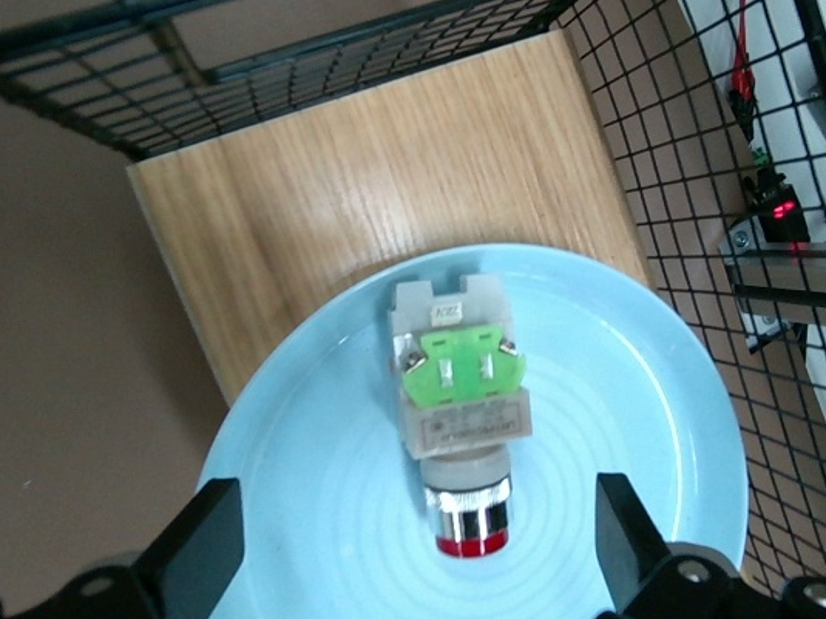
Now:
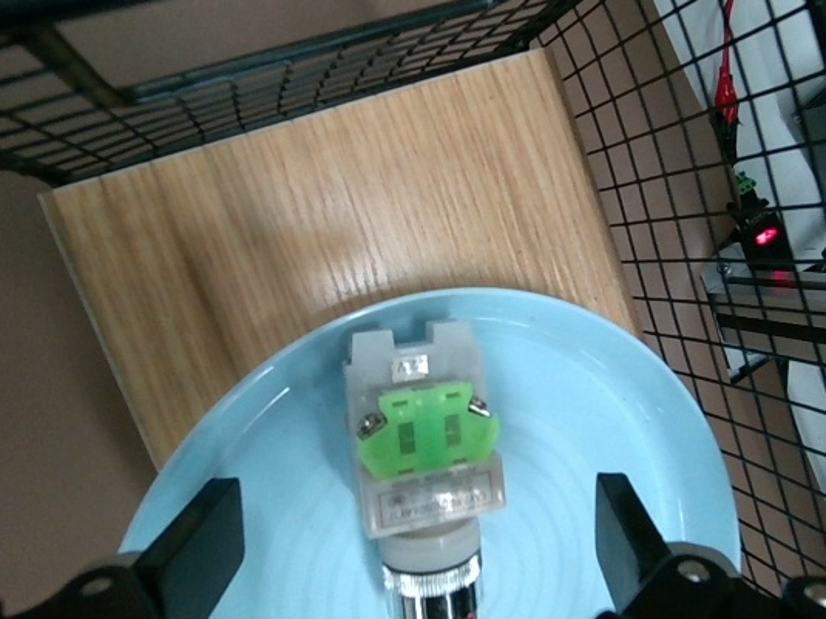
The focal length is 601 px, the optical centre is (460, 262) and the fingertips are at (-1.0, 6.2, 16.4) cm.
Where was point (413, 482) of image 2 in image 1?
[452, 411]
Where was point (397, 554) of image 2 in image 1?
[437, 475]
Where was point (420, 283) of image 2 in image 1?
[453, 242]
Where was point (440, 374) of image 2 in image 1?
[473, 319]
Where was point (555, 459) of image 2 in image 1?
[576, 401]
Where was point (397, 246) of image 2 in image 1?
[432, 209]
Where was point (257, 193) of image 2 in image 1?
[309, 164]
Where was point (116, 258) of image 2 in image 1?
[192, 222]
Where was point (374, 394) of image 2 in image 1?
[416, 335]
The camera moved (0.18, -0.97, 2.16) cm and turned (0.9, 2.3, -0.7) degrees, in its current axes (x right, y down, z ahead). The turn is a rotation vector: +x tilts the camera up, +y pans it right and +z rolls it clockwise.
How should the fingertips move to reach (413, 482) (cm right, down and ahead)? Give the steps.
Match in image 1: (452, 411)
Lens distortion: small
With the camera's turn undone = (452, 411) rotated by (-0.9, -2.3, 0.7) degrees = (426, 421)
Parallax in y = 421 − 482 = -61 px
Pixels from centre = 421 − 262 = 159 px
Depth = (focal length × move down − pixels from centre × move ahead) / parallax = (601 × (-0.97) − 159 × 2.16) / (-61) = (-582.97 − 343.44) / (-61) = -926.41 / (-61) = 15.2 cm
Right of the camera = (x − centre x) × depth / focal length = (413 − 460) × 15.2 / 601 = -1.2 cm
Down from the camera = (y − centre y) × depth / focal length = (482 − 262) × 15.2 / 601 = 5.6 cm
Offset = (right, down, depth) − fingertips = (-1.2, 5.6, 15.2) − (-1.0, 6.2, 16.4) = (-0.2, -0.6, -1.2) cm
Is that point where the fingertips would close? yes
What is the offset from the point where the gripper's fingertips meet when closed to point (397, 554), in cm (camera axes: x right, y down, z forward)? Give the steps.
Match in image 1: (437, 475)
Lens distortion: small
With the camera's turn undone = (437, 475) rotated by (-0.9, -2.3, 0.7) degrees = (410, 486)
Parallax in y = 486 − 554 = -68 px
Pixels from centre = 486 − 262 = 224 px
Depth = (focal length × move down − pixels from centre × move ahead) / parallax = (601 × (-0.97) − 224 × 2.16) / (-68) = (-582.97 − 483.84) / (-68) = -1066.81 / (-68) = 15.7 cm
Right of the camera = (x − centre x) × depth / focal length = (397 − 460) × 15.7 / 601 = -1.6 cm
Down from the camera = (y − centre y) × depth / focal length = (554 − 262) × 15.7 / 601 = 7.6 cm
Offset = (right, down, depth) − fingertips = (-1.6, 7.6, 15.7) − (-1.0, 6.2, 16.4) = (-0.6, 1.4, -0.7) cm
Is that point where the fingertips would close? maybe
